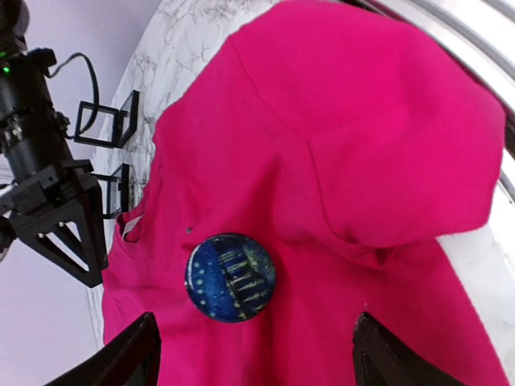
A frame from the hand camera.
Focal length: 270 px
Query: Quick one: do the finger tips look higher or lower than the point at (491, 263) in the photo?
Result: Lower.
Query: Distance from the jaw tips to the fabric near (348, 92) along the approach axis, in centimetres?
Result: 7.3 cm.
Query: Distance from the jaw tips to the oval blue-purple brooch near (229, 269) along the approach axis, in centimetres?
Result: 3.2 cm.
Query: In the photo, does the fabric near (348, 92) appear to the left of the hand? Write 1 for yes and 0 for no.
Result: 0
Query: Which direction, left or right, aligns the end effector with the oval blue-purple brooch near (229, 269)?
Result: Left.
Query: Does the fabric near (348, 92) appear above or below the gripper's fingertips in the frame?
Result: Above.
